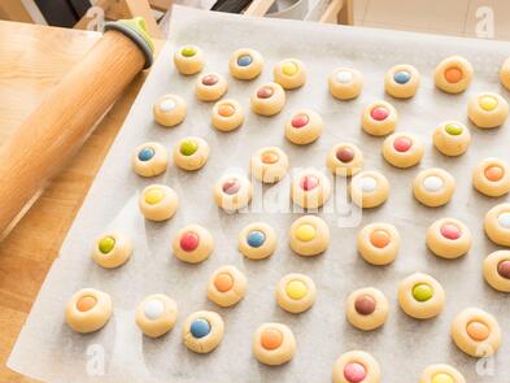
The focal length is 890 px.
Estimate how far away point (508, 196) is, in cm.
59.3
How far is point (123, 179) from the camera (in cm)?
63.0
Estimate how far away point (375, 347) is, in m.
0.546
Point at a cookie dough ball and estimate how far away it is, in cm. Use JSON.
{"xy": [475, 333], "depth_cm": 53.1}
